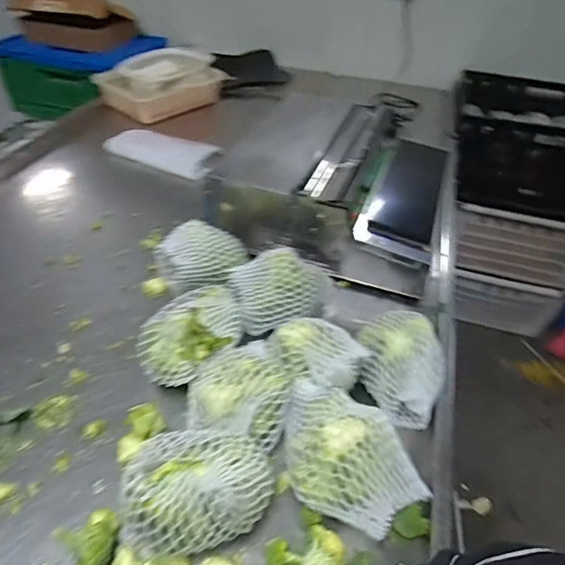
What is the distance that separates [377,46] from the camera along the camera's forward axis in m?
1.593

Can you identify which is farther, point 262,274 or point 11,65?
point 11,65

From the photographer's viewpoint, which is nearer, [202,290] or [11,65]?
[202,290]

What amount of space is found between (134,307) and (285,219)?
1.102ft

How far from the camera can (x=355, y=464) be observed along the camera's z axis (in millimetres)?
490

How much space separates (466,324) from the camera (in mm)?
1832

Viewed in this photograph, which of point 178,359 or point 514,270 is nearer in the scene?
point 178,359

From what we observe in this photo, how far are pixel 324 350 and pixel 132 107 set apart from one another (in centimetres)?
102.4

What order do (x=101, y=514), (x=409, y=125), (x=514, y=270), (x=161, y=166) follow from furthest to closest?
(x=514, y=270) > (x=409, y=125) > (x=161, y=166) > (x=101, y=514)

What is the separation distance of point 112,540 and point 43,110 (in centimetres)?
170.7

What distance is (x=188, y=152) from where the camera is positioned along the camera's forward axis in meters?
1.137

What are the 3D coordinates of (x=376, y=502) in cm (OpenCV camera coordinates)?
(10.3, 24.0, 48.0)

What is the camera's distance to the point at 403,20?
4.775 feet

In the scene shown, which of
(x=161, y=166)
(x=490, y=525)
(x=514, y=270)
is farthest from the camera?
(x=514, y=270)

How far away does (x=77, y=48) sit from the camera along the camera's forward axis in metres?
1.610

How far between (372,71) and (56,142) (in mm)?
1121

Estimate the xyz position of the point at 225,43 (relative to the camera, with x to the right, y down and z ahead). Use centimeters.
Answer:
(-26.3, -110.8, 207.0)

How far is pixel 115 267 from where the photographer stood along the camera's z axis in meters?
0.887

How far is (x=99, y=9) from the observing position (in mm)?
1525

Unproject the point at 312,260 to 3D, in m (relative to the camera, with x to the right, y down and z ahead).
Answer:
(0.057, -0.041, 0.829)

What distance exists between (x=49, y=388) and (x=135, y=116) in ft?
2.954

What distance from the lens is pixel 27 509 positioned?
531mm

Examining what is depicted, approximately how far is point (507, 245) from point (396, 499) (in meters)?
1.358
